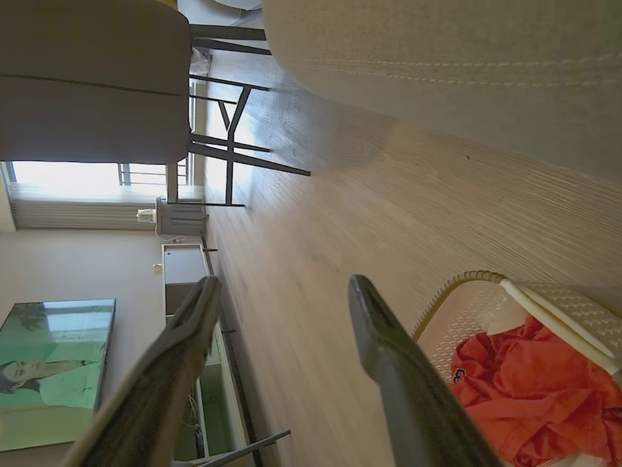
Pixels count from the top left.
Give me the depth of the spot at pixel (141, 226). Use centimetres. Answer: 400.4 cm.
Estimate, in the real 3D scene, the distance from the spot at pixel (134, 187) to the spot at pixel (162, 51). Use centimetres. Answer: 365.8 cm.
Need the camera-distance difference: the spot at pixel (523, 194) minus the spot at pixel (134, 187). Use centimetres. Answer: -344.5 cm.
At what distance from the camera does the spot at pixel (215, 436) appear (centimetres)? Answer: 176.7 cm.
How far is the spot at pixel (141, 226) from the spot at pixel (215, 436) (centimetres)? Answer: 306.0 cm.
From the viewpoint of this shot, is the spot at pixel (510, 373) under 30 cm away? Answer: No.
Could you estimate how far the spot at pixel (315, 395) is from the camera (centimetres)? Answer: 116.2 cm.
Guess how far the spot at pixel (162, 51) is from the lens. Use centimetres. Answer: 81.0 cm.
